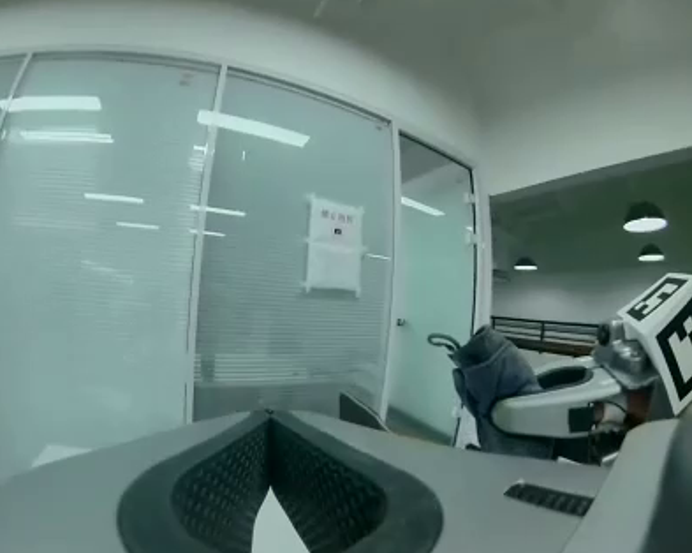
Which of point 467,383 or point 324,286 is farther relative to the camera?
point 324,286

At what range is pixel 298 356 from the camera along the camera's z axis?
134.3 cm

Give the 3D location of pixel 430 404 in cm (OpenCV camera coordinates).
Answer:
(76.0, 106.7, 220.4)

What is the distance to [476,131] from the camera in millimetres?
2471

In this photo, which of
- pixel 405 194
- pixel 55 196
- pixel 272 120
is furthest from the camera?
pixel 405 194

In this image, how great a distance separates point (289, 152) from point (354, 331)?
107.3 centimetres

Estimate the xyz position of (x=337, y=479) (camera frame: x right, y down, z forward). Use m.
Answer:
(0.001, 0.058, 0.066)

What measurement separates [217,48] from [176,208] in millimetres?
1048

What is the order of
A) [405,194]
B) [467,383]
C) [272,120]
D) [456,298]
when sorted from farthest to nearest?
[456,298]
[405,194]
[272,120]
[467,383]

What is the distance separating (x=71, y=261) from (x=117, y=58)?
1.150 metres

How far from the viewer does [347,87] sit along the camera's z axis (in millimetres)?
1633

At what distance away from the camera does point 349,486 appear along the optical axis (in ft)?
0.205

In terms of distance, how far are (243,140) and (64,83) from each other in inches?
41.51

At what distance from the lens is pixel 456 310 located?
7.528ft

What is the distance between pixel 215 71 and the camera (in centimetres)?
115.5

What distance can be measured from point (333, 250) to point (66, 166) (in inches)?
56.59

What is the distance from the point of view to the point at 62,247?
28.64 inches

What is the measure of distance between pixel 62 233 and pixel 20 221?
9.56 inches

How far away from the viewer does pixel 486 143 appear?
2494mm

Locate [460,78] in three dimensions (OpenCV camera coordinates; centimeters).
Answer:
(129.8, -201.6, 247.3)

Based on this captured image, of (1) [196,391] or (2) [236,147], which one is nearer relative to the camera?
(1) [196,391]

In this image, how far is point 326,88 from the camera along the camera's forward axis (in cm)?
151.3

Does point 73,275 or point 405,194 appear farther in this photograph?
point 405,194
